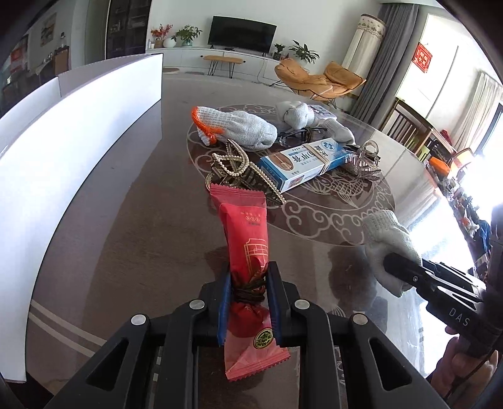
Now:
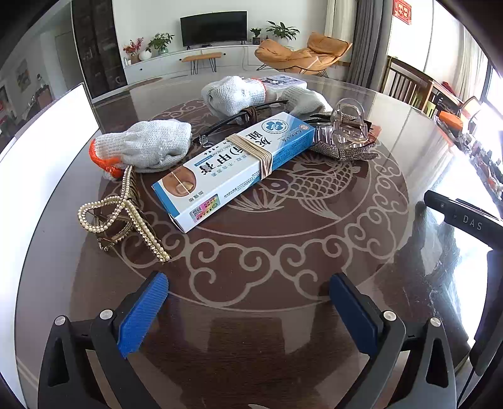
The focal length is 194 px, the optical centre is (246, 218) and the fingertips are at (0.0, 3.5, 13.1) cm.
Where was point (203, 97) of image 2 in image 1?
[276, 109]
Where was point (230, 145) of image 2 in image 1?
[306, 150]
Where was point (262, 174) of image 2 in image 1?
[320, 172]
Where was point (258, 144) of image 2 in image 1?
[322, 154]
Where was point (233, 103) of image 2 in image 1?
[300, 122]
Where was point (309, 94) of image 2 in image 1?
[344, 129]
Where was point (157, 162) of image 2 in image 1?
[252, 144]
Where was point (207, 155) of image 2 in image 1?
[294, 151]
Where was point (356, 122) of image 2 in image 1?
[373, 155]
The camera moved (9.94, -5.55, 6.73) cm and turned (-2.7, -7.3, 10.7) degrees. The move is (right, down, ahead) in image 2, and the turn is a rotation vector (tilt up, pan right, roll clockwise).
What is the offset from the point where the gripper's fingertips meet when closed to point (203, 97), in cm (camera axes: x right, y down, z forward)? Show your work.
Match in image 1: (276, 109)
Lens distortion: too large to triangulate
Depth by eye ~ 18.4 cm
Right of the camera ~ -4.8 cm
Down from the camera ~ -13.6 cm
From the fingertips = (right, down, depth) - fingertips = (-4.8, -13.6, 18.4) - (0.0, 3.5, 13.1) = (-4.8, -17.1, 5.3) cm
Between the fingers? no
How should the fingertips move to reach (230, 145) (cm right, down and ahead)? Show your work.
Match in image 1: (306, 150)
Lens distortion: too large to triangulate
Depth by eye ~ 14.6 cm
Right of the camera ~ -1.2 cm
Down from the camera ~ -5.8 cm
From the fingertips = (right, down, depth) - fingertips = (-1.2, -5.8, 14.6) - (0.0, 3.5, 13.1) = (-1.2, -9.3, 1.5) cm
Between the fingers? no
